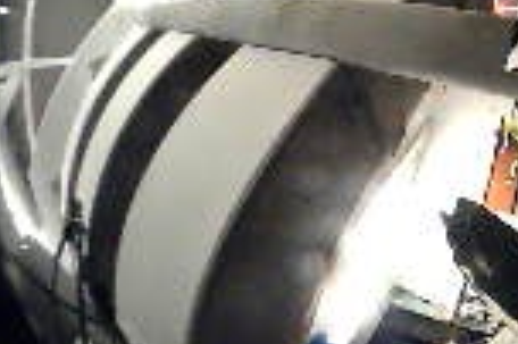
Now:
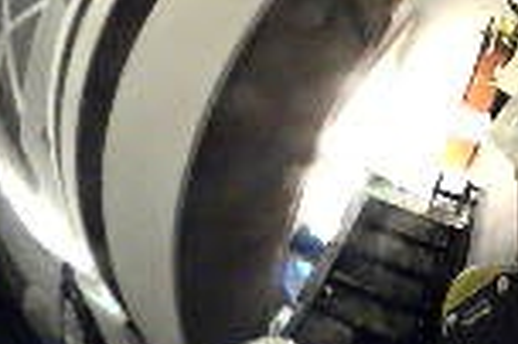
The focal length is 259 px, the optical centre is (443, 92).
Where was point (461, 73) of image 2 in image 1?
[479, 175]
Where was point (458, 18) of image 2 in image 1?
[470, 121]
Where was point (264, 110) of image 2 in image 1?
[289, 213]
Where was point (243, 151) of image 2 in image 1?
[267, 250]
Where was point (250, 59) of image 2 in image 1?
[280, 165]
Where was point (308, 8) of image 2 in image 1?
[333, 122]
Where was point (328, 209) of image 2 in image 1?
[348, 317]
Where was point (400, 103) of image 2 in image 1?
[420, 210]
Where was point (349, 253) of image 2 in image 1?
out of view
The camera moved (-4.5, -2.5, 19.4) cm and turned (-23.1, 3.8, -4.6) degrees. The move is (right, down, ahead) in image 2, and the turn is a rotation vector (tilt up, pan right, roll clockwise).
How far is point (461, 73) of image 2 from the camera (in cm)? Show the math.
In image 1: (479, 175)
Lens distortion: small
Corrected for the turn = (479, 175) rotated by (23.1, -3.8, 4.6) degrees = (458, 70)
Disparity in x = 458 - 461 = -3 px, too small to triangulate
Depth by eye ≈ 569.9 cm
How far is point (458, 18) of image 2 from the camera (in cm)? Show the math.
In image 1: (470, 121)
Lens distortion: small
Corrected for the turn = (470, 121) rotated by (23.1, -3.8, 4.6) degrees = (455, 16)
Disparity in x = 455 - 458 = -3 px, too small to triangulate
Depth by eye ≈ 589.0 cm
